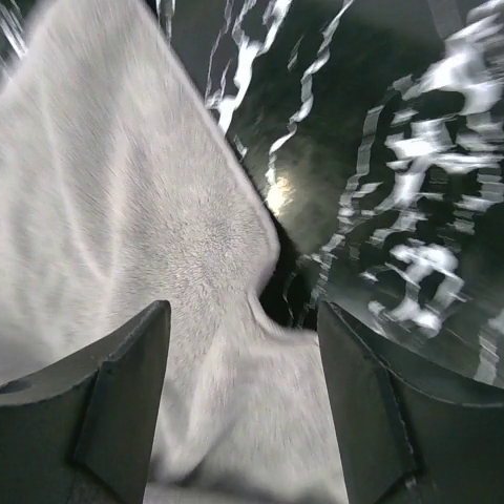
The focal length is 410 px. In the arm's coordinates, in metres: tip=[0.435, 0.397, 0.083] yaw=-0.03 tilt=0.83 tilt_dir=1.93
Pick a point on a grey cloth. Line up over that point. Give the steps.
Grey cloth: pixel (88, 196)
Going straight down, the gripper lands at: (299, 276)
Offset right in the image ≈ -0.141 m
Offset up in the image ≈ 0.044 m
Image right, in the arm's axes = (cos(yaw), sin(yaw)) = (cos(-0.03), sin(-0.03)) = (1.000, -0.030)
Image up, in the arm's axes = (-sin(yaw), cos(yaw)) = (0.030, 1.000)
Move = offset right × image right + offset up × image up = -0.141 × (1.000, -0.030) + 0.044 × (0.030, 1.000) = (-0.140, 0.048) m
Target = tip + move = (0.435, 0.397) + (-0.140, 0.048) = (0.295, 0.445) m
Distance to move = √((-0.140)² + 0.048²) = 0.148 m
Lined up before moving (within 0.02 m)? 0.148 ≥ 0.02, so no
